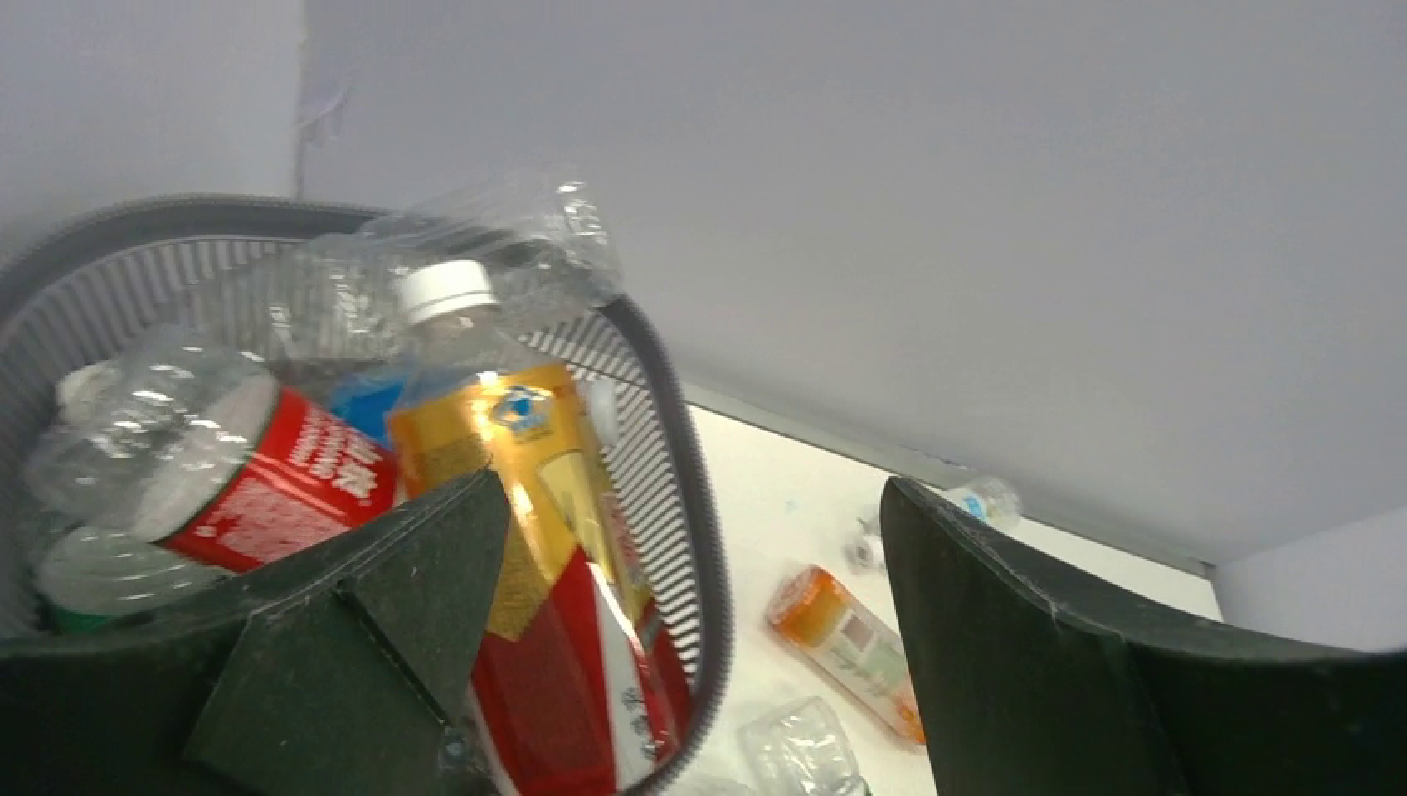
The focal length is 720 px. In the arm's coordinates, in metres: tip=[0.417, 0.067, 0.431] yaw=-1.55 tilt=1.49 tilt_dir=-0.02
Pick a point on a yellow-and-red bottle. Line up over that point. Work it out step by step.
Yellow-and-red bottle: pixel (540, 549)
Where the gripper would land: (559, 619)
Error right in the picture ≈ -0.011 m
Error up in the picture ≈ 0.019 m
Picture right, in the arm's axes = (cos(yaw), sin(yaw)) = (cos(-1.55), sin(-1.55)) = (0.021, -1.000)
Picture up, in the arm's axes = (-sin(yaw), cos(yaw)) = (1.000, 0.021)
Move = error right × picture right + error up × picture up = -0.011 × (0.021, -1.000) + 0.019 × (1.000, 0.021) = (0.019, 0.011) m
Target = tip + move = (0.417, 0.067) + (0.019, 0.011) = (0.436, 0.078) m
Distance to move = √(0.019² + 0.011²) = 0.022 m
Lined up to begin with (within 0.02 m)? 0.022 ≥ 0.02, so no
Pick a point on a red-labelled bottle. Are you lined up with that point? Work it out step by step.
Red-labelled bottle: pixel (249, 483)
Where the gripper would land: (559, 619)
Error right in the picture ≈ -0.098 m
Error up in the picture ≈ 0.032 m
Picture right, in the arm's axes = (cos(yaw), sin(yaw)) = (cos(-1.55), sin(-1.55)) = (0.021, -1.000)
Picture up, in the arm's axes = (-sin(yaw), cos(yaw)) = (1.000, 0.021)
Move = error right × picture right + error up × picture up = -0.098 × (0.021, -1.000) + 0.032 × (1.000, 0.021) = (0.030, 0.099) m
Target = tip + move = (0.417, 0.067) + (0.030, 0.099) = (0.447, 0.166) m
Distance to move = √(0.030² + 0.099²) = 0.103 m
Lined up (within 0.02 m)? 0.103 ≥ 0.02, so no
